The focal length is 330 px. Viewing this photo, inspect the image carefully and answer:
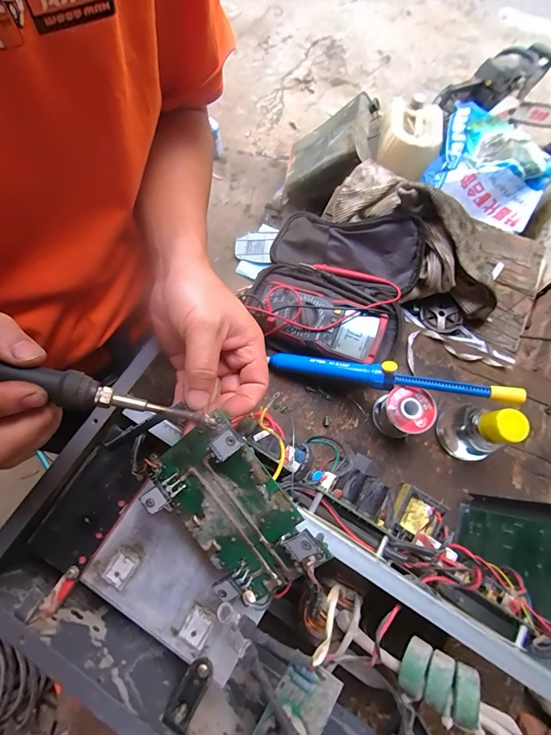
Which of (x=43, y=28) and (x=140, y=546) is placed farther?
(x=140, y=546)

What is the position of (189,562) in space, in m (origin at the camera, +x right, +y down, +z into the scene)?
(-0.075, 0.171, 0.290)

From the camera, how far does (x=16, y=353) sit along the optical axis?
0.585 ft

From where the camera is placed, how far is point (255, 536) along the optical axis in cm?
23.7

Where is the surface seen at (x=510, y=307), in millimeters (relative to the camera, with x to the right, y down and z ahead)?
(385, -99, 543)

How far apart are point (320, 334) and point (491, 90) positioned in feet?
5.345

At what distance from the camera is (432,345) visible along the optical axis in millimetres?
514

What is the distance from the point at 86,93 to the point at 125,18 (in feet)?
0.158

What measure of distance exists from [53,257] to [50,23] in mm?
145

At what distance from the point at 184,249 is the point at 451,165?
1.301 metres

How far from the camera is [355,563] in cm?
25.1

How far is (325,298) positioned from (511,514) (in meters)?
0.342

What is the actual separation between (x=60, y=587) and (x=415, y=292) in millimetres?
547

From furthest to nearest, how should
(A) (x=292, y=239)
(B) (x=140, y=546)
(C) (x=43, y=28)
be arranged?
(A) (x=292, y=239) > (B) (x=140, y=546) > (C) (x=43, y=28)

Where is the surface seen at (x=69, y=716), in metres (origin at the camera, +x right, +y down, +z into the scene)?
(-0.235, 0.399, 0.378)

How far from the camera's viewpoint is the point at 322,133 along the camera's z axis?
1462 millimetres

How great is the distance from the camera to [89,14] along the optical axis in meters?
0.180

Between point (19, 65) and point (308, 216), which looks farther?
point (308, 216)

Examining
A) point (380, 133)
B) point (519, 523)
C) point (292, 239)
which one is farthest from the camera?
point (380, 133)

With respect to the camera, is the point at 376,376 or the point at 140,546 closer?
the point at 140,546

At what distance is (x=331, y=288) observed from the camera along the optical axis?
20.01 inches

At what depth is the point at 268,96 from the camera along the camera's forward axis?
6.896 ft

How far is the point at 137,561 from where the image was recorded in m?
0.291
